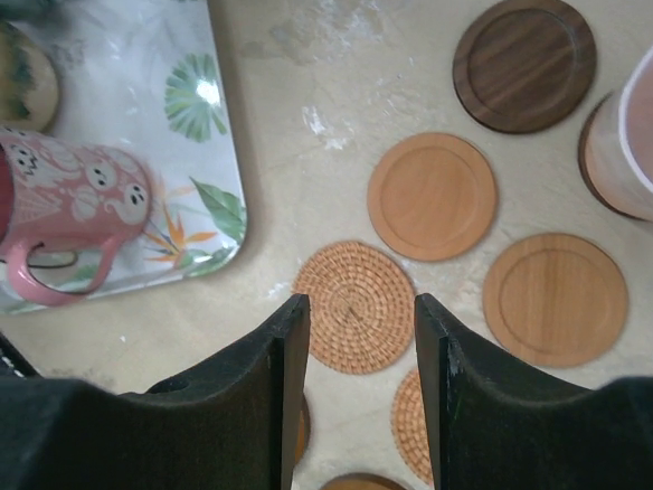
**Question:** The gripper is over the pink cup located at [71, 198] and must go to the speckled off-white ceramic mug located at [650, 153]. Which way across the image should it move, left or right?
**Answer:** right

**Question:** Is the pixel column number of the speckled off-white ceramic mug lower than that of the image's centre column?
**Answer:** no

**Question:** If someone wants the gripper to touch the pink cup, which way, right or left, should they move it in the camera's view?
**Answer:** left

